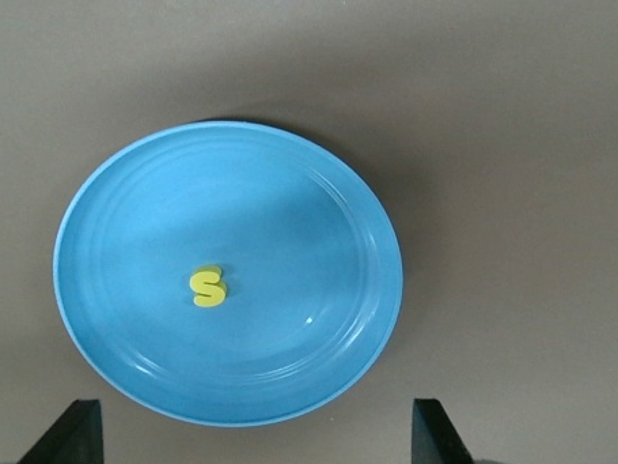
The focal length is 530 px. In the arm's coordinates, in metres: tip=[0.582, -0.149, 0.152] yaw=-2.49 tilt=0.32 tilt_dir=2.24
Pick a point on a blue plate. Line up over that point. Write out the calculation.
Blue plate: at (250, 199)
Where the gripper would land: (271, 216)
Gap right in the picture: about -0.012 m
Gap up in the picture: about 0.011 m
Picture right, in the arm's axes = (cos(yaw), sin(yaw)) = (cos(-2.49), sin(-2.49)) = (-0.795, -0.606)
Picture up, in the arm's axes = (-sin(yaw), cos(yaw)) = (0.606, -0.795)
Move = gap right * picture right + gap up * picture up = -0.012 * (-0.795, -0.606) + 0.011 * (0.606, -0.795) = (0.016, -0.001) m
Goal = tip + move = (0.582, -0.149) + (0.016, -0.001) = (0.598, -0.150) m
Length of the move = sqrt(0.016^2 + (-0.001)^2) = 0.016 m
Lined up before moving (within 0.02 m)? 0.016 < 0.02, so yes
